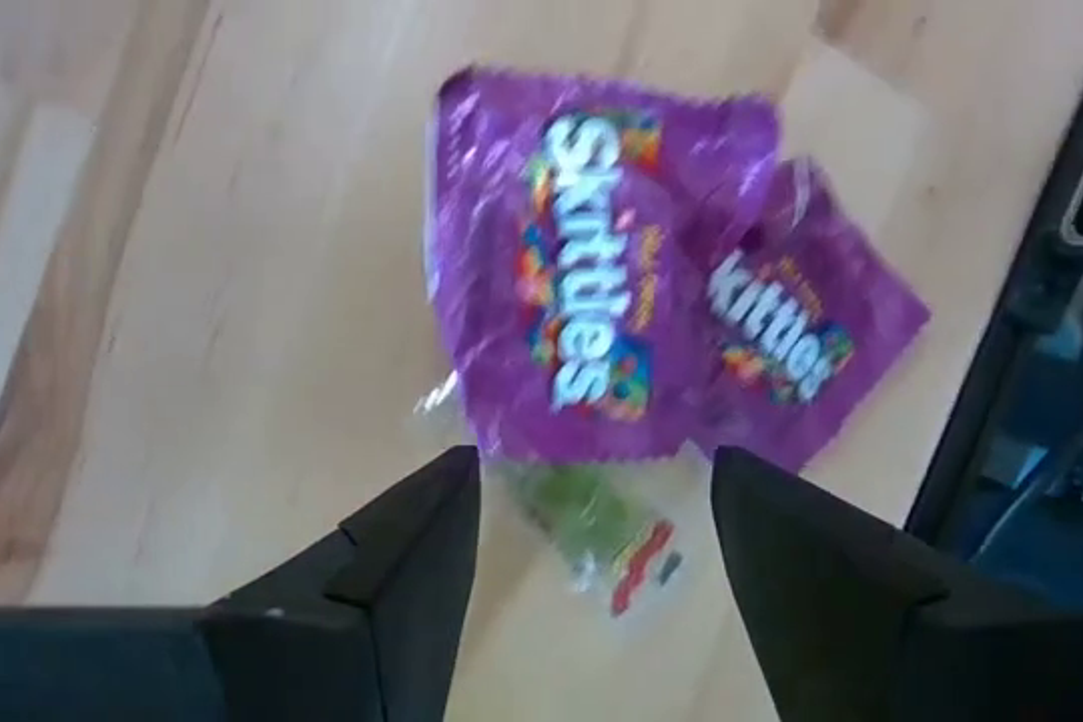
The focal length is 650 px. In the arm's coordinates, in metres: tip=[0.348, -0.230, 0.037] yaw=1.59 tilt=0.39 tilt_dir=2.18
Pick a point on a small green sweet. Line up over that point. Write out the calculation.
Small green sweet: pixel (590, 516)
Spot straight below the gripper: (548, 439)
Error right in the picture ≈ 0.018 m
Error up in the picture ≈ -0.025 m
Picture right, in the arm's axes = (cos(yaw), sin(yaw)) = (cos(1.59), sin(1.59)) = (-0.019, 1.000)
Picture up, in the arm's axes = (-sin(yaw), cos(yaw)) = (-1.000, -0.019)
Move = error right × picture right + error up × picture up = 0.018 × (-0.019, 1.000) + (-0.025) × (-1.000, -0.019) = (0.025, 0.018) m
Goal = tip + move = (0.348, -0.230) + (0.025, 0.018) = (0.373, -0.212) m
Length of the move = √(0.025² + 0.018²) = 0.031 m
Lined up already (within 0.02 m)? 0.031 ≥ 0.02, so no
